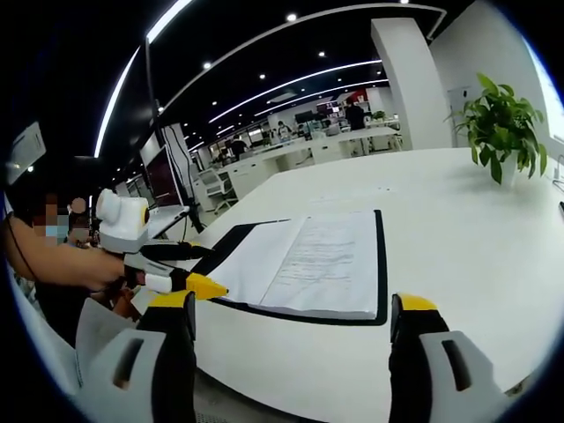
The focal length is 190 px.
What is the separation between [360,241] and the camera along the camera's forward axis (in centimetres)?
34.9

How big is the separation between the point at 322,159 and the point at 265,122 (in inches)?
166.88

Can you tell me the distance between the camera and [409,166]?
669 mm

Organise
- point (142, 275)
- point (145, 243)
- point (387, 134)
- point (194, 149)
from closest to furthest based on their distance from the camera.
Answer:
1. point (142, 275)
2. point (145, 243)
3. point (387, 134)
4. point (194, 149)

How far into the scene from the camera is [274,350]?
20.9cm

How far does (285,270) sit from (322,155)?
228.8 centimetres

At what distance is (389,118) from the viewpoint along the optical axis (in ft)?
14.462

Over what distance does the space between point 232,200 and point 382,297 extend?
3418 mm

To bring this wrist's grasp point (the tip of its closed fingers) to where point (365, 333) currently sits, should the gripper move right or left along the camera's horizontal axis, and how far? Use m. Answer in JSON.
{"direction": "right", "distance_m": 0.094}

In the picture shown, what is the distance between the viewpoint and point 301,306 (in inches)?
10.04

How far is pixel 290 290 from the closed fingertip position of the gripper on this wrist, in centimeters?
18.0

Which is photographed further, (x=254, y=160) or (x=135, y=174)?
(x=135, y=174)

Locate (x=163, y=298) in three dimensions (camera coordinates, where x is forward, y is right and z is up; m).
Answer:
(0.111, -0.099, -0.064)

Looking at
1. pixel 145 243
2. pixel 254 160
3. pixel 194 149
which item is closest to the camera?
pixel 145 243

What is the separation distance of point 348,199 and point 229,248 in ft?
1.284

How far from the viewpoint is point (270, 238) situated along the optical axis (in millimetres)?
488

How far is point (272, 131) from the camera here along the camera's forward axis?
18.454ft

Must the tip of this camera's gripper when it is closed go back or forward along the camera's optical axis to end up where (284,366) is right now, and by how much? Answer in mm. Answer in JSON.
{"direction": "forward", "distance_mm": 57}

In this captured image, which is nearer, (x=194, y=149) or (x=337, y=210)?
(x=337, y=210)

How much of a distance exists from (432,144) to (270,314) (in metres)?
2.983

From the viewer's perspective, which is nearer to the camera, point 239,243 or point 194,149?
point 239,243

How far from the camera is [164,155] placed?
1.742 ft

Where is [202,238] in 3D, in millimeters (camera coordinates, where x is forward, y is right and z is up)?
(662, -338, -86)

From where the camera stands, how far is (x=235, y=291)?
337 millimetres

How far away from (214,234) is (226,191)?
2.779m

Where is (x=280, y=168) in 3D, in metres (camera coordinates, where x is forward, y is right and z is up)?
(3.312, -0.162, 0.865)

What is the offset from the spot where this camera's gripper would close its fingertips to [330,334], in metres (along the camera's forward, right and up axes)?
(0.085, 0.050, -0.098)
